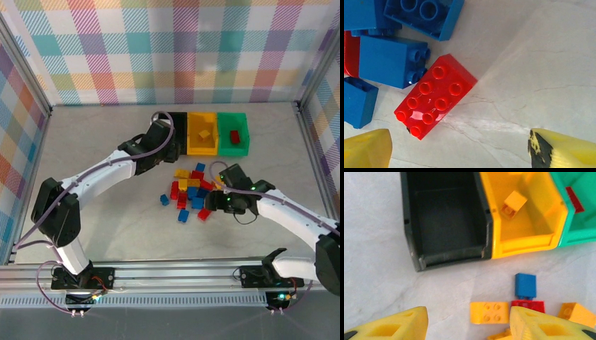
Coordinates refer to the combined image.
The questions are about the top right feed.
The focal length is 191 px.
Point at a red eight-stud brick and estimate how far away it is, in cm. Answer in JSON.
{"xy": [435, 94], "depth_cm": 13.7}
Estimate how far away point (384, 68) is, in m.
0.133
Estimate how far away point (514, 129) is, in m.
0.145
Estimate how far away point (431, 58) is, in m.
0.155
